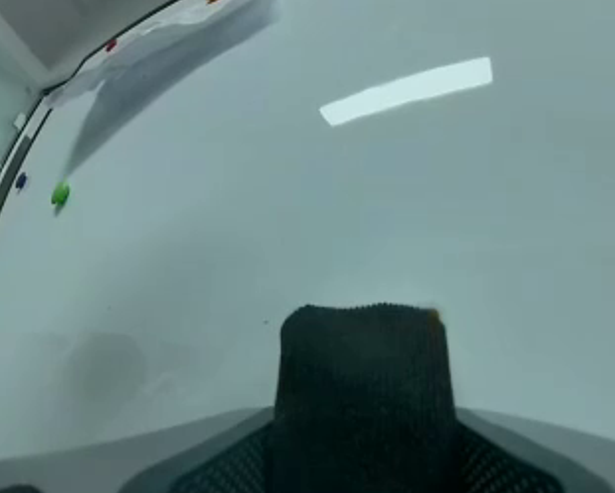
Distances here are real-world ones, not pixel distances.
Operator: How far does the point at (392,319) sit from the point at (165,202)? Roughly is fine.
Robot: 7 in
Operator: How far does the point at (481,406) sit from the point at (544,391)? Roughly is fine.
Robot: 1 in
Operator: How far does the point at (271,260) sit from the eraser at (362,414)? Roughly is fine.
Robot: 3 in
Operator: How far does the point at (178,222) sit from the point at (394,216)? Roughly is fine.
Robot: 5 in
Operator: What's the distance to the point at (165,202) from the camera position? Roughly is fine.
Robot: 8 in
